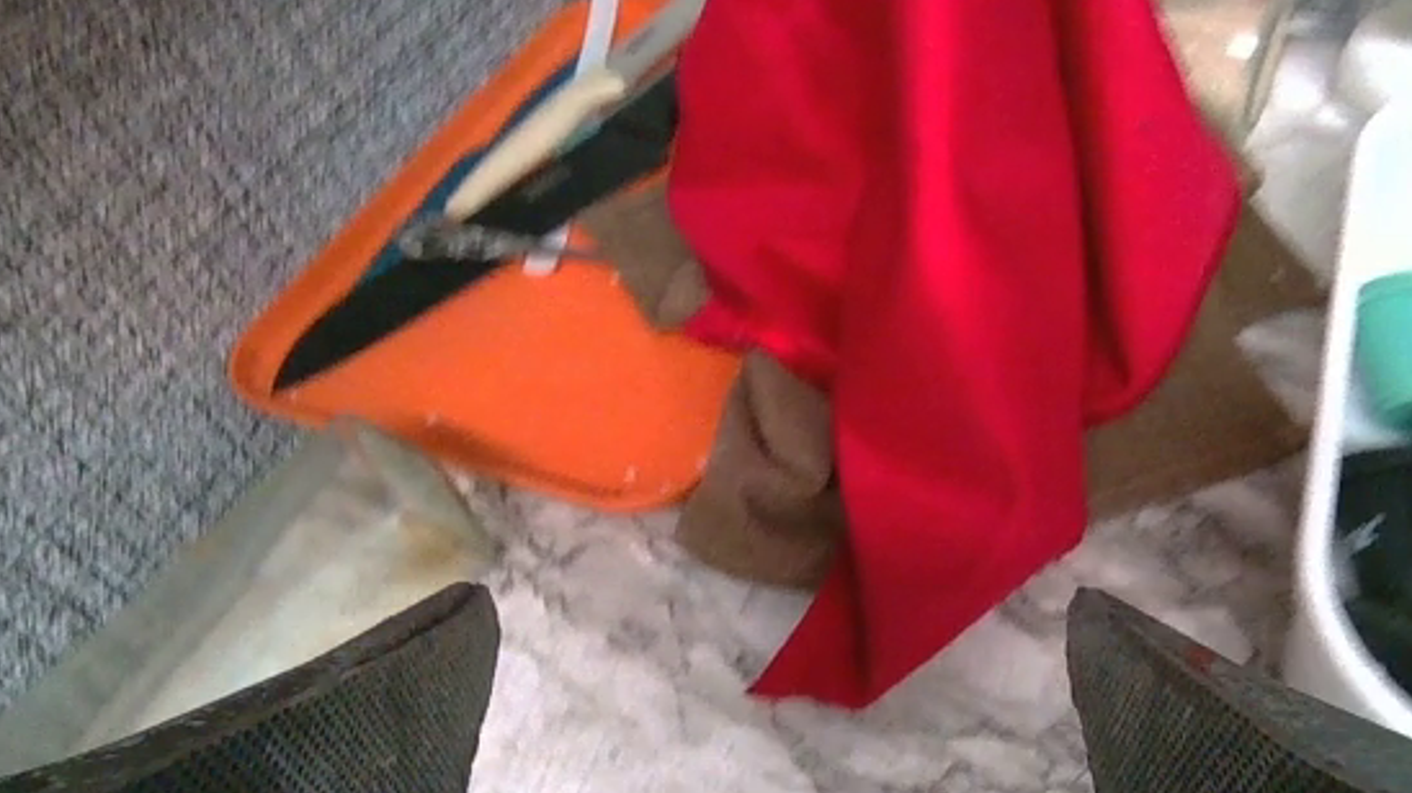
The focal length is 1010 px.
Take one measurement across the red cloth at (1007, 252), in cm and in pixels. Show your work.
Physical size: about 16.4 cm
Edge pixels: (713, 302), (1232, 215)
Apparent size = sqrt((1232 - 713)^2 + (302 - 215)^2) = 526 px
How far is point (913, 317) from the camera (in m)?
0.255
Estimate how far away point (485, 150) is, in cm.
46.3
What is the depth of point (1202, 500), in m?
0.309
